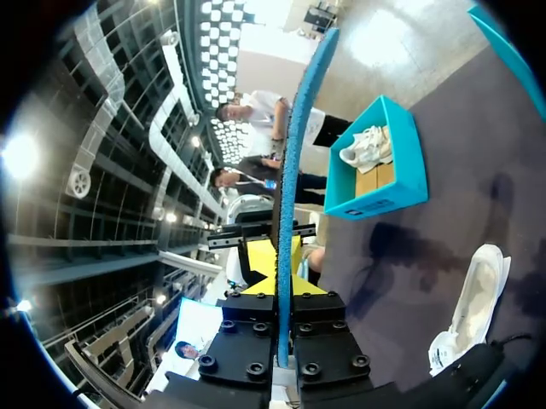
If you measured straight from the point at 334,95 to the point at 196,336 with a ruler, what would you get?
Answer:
roughly 16.5 feet
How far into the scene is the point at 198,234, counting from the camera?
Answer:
22.8 feet, roughly.
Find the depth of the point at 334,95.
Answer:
Depth: 11.2 feet.
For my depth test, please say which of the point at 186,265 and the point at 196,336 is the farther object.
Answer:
The point at 186,265 is the farther one.
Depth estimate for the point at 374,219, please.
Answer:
Depth: 1.9 feet.
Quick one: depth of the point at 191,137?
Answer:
Depth: 18.8 feet.
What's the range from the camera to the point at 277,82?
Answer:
That's 15.5 feet.
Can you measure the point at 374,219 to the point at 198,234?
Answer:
About 24.9 feet, straight-line.
